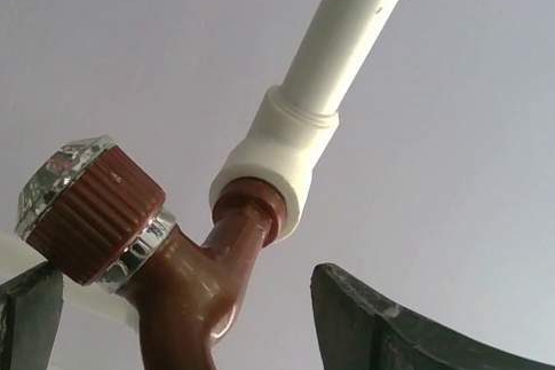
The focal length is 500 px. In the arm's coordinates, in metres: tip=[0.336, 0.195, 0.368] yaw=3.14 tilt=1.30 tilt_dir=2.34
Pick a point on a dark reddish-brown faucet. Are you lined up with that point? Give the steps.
Dark reddish-brown faucet: at (96, 222)
Spot straight below the gripper: (184, 266)
Error right in the picture ≈ 0.006 m, ignoring height (the point only appears left of the landing spot because of the viewpoint)
Error up in the picture ≈ 0.018 m
Picture right, in the arm's axes = (cos(yaw), sin(yaw)) = (cos(3.14), sin(3.14)) = (-1.000, 0.002)
Picture up, in the arm's axes = (-sin(yaw), cos(yaw)) = (-0.002, -1.000)
Move = error right × picture right + error up × picture up = 0.006 × (-1.000, 0.002) + 0.018 × (-0.002, -1.000) = (-0.006, -0.018) m
Target = tip + move = (0.336, 0.195) + (-0.006, -0.018) = (0.330, 0.177) m
Length of the move = √((-0.006)² + (-0.018)²) = 0.019 m
Lined up (within 0.02 m)? 0.019 < 0.02, so yes
